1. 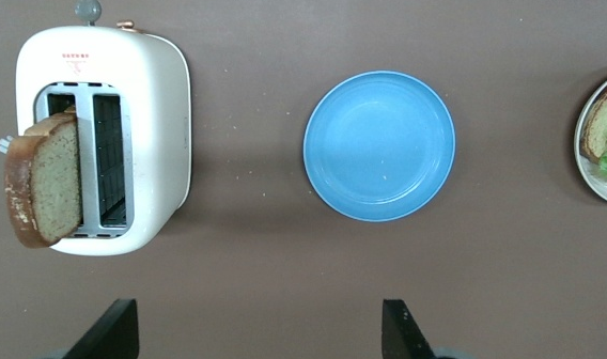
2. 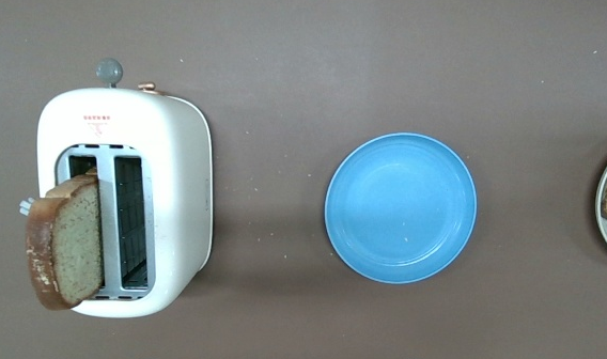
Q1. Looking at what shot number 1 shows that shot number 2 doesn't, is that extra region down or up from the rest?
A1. down

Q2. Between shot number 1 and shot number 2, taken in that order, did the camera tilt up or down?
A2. up

